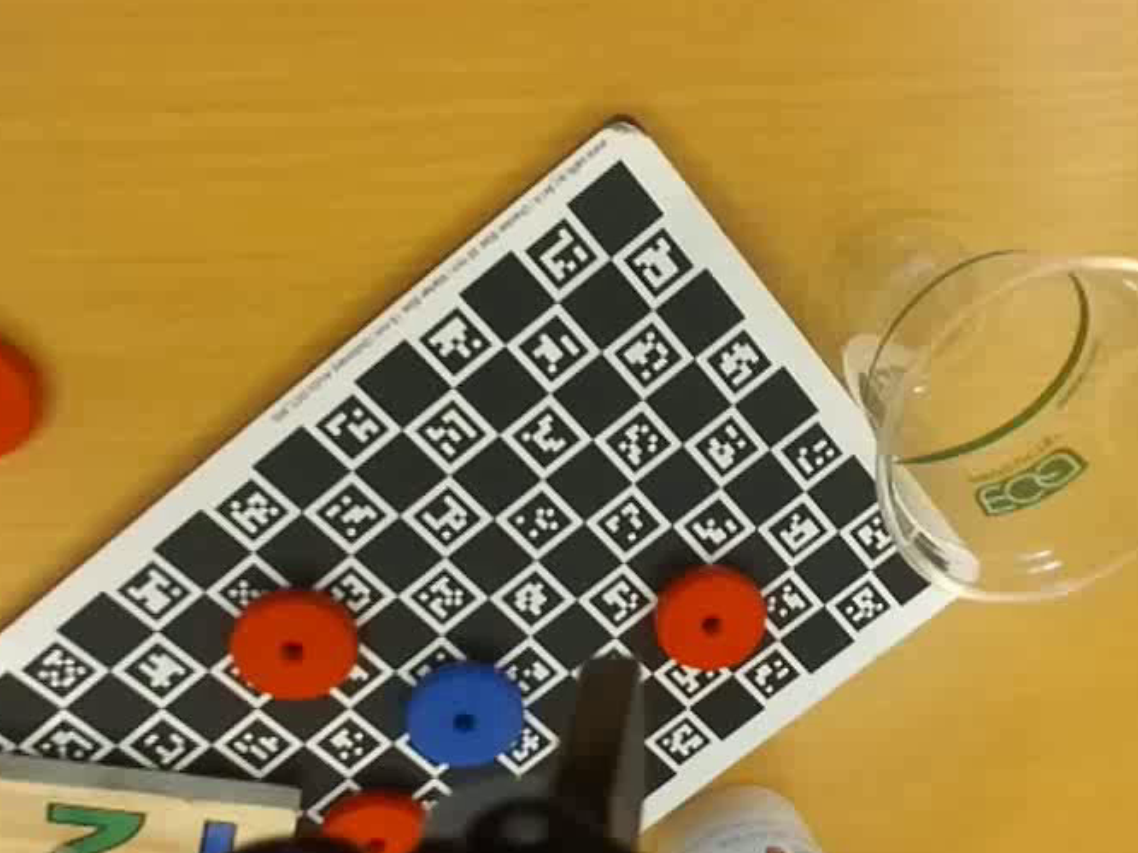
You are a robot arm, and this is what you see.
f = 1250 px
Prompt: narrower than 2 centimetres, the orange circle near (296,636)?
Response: No

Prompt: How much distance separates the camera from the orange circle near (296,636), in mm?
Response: 382

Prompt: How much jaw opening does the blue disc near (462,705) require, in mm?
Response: 37

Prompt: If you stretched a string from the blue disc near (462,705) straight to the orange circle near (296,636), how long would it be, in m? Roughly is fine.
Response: 0.06

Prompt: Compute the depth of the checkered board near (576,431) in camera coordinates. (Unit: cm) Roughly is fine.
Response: 38

